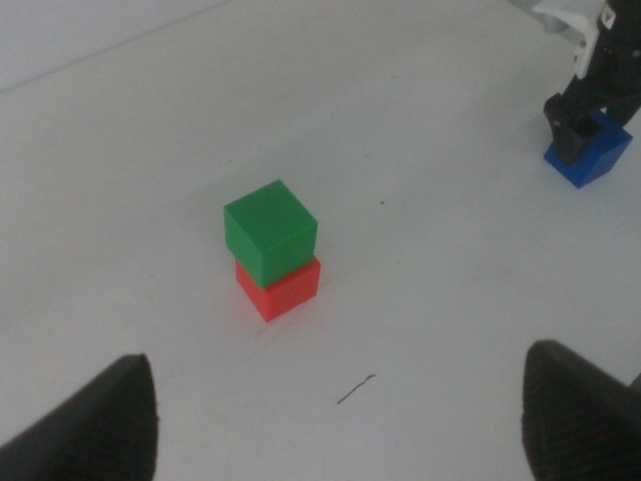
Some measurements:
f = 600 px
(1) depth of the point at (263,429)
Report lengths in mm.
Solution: I'd estimate 456 millimeters.
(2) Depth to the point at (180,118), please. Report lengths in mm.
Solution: Estimated at 664 millimeters.
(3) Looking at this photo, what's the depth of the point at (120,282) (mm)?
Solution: The point at (120,282) sits about 525 millimeters away.
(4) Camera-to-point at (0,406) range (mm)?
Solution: Estimated at 451 millimeters.
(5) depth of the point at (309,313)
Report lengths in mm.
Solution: 520 millimeters, roughly.
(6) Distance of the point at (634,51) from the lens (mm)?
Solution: The camera is 483 millimeters from the point at (634,51).
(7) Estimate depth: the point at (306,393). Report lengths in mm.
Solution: It's roughly 475 millimeters from the lens.
